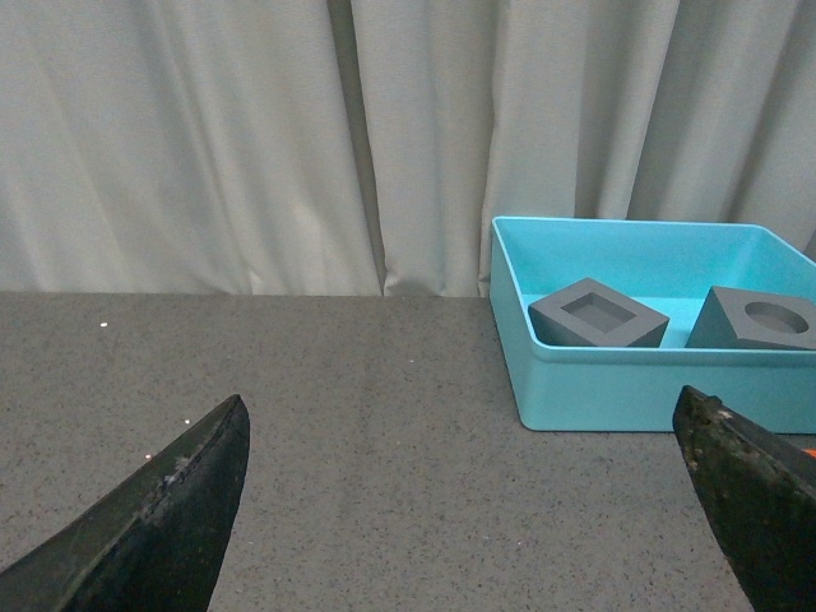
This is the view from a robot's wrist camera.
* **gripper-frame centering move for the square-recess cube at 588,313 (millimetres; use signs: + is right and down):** [+161, +171]
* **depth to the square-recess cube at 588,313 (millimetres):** 478
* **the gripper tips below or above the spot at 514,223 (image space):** below
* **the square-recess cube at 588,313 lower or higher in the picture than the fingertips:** higher
